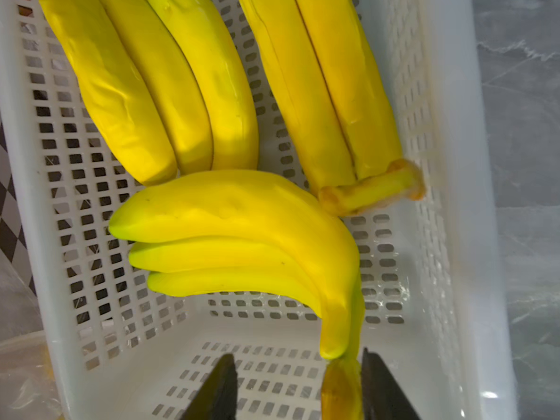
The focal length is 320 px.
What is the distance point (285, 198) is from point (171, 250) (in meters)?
0.087

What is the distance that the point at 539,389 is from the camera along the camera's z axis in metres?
0.190

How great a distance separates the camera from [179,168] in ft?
0.699

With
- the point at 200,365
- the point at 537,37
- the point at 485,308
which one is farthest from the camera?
the point at 200,365

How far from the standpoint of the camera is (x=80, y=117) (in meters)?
0.242

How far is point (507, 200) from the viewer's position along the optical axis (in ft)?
0.594

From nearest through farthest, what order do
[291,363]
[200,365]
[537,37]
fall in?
1. [537,37]
2. [291,363]
3. [200,365]

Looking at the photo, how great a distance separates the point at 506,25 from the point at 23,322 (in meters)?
0.627

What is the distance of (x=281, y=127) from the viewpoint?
9.25 inches

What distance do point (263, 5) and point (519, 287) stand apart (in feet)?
0.726

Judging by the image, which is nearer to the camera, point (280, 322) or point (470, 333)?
point (470, 333)

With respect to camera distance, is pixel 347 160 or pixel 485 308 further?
pixel 347 160

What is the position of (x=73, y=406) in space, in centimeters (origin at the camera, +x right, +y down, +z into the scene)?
(-13.9, 12.4, 23.3)

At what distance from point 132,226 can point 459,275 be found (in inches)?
6.82

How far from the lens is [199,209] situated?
0.179 meters

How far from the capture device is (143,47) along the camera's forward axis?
0.190 metres

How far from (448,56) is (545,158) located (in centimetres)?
12.2

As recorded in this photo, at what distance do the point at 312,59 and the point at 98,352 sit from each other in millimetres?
241

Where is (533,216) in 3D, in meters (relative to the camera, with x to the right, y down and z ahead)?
(0.149, 0.003, 0.176)

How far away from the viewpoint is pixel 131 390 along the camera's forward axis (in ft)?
0.820

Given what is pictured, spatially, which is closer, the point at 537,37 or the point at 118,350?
the point at 537,37

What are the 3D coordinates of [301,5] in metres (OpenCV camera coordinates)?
(0.013, -0.111, 0.178)

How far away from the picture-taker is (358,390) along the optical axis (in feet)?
0.409
